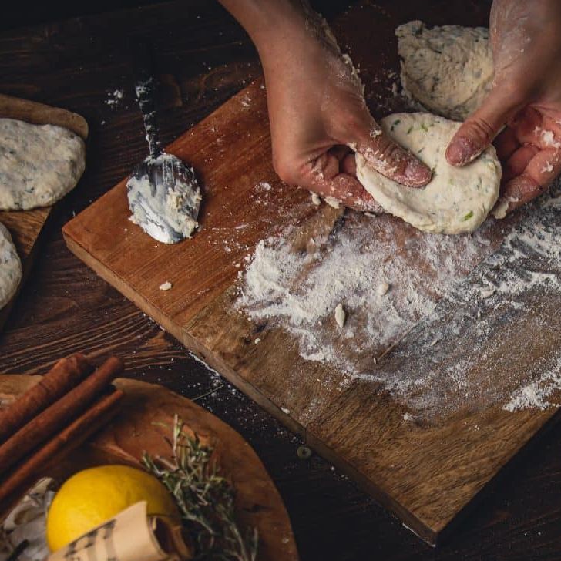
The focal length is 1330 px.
Behind the lemon at <102, 499>, at a greater camera distance, sits the ball of dough at <447, 182>, by 16 centimeters.
The z-distance from the camera to the metal spoon at <159, 170> is 94 centimeters.
Seen from the camera, the surface at <169, 213> lies at a depth of 93 centimeters.
